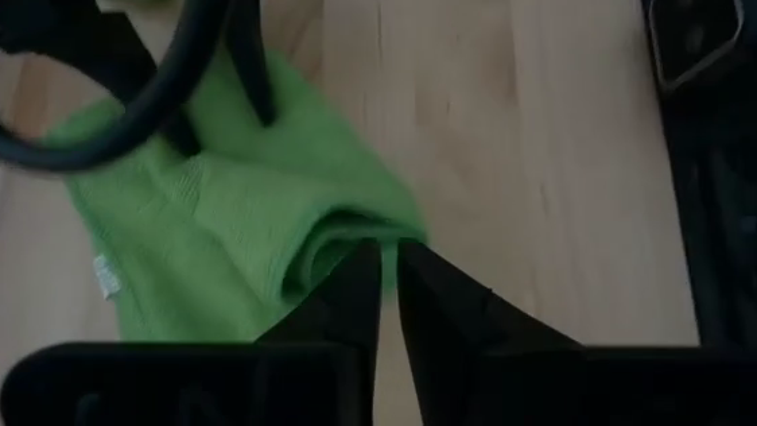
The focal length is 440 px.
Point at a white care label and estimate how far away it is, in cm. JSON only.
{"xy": [111, 283], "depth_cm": 21.0}
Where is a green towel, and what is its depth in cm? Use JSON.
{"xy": [224, 228], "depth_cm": 17.8}
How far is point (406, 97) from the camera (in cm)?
21.1
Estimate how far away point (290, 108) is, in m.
0.208
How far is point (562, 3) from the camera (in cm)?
20.8
